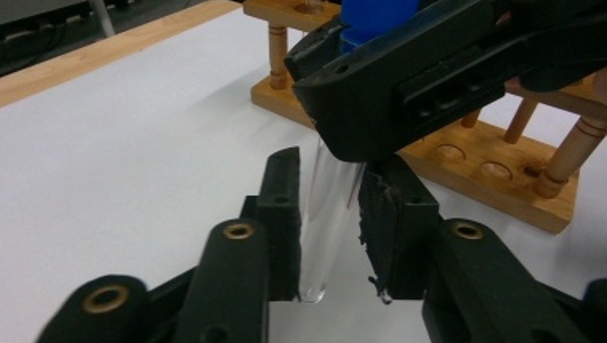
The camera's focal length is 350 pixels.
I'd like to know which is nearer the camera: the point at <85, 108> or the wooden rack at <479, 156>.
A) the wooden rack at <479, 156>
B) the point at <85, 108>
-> A
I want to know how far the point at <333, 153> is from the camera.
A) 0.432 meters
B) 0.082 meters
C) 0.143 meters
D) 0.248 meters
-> B
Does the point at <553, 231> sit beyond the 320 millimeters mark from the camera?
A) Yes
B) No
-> B
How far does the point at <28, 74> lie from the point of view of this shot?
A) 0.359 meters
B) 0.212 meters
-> A
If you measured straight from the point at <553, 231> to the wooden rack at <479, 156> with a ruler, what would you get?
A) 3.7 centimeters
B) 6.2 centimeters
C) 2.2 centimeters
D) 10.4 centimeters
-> B
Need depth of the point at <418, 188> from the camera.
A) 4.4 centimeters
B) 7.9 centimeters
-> B
